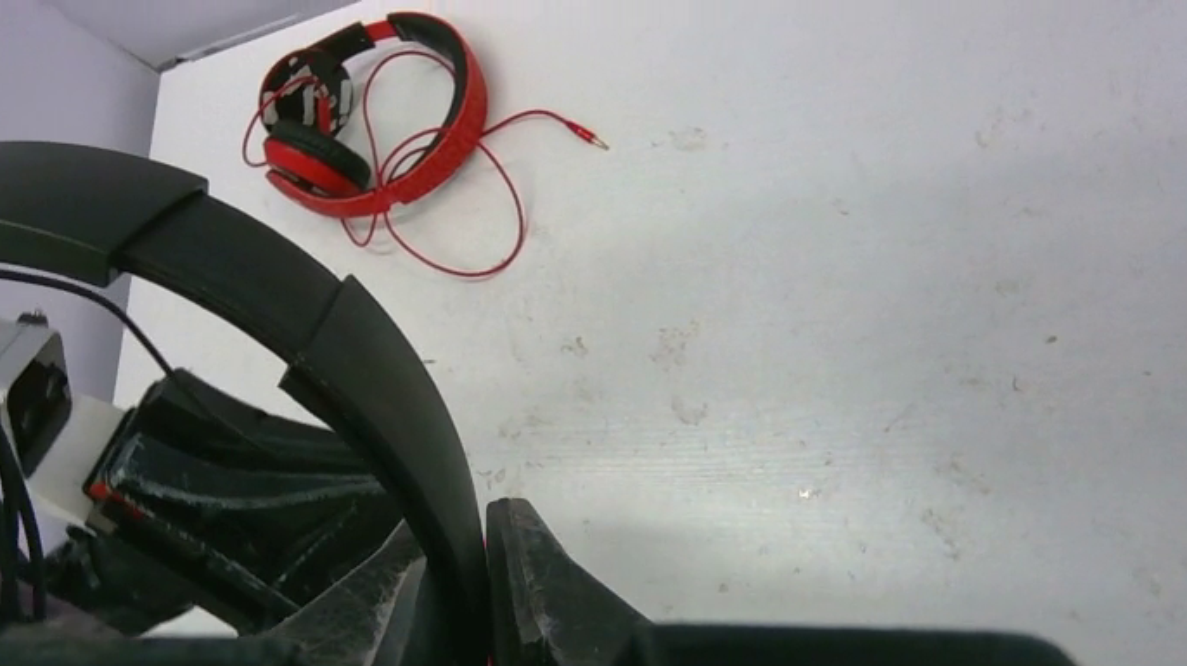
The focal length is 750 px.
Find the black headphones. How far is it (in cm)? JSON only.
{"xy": [87, 215], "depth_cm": 7.9}
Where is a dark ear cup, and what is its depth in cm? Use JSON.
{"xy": [307, 154], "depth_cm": 58.6}
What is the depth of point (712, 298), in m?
0.487
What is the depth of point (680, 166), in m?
0.514
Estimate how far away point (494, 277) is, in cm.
57.3
